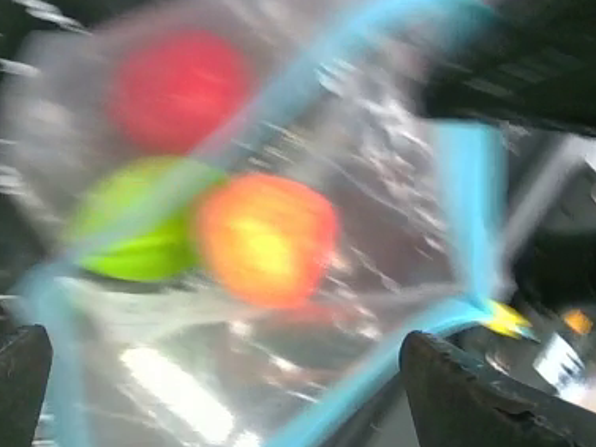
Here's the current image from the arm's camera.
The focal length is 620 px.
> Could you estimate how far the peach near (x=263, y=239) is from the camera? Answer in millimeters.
Maybe 282 millimeters.
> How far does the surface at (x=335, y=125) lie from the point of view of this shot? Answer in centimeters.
43.6 centimeters.
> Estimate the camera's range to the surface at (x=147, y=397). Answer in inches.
The depth is 13.7 inches.
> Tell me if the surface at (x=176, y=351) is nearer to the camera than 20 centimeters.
No
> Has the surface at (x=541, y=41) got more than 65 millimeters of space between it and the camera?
Yes
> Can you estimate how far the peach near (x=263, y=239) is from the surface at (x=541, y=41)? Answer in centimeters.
Roughly 16.5 centimeters in a straight line.
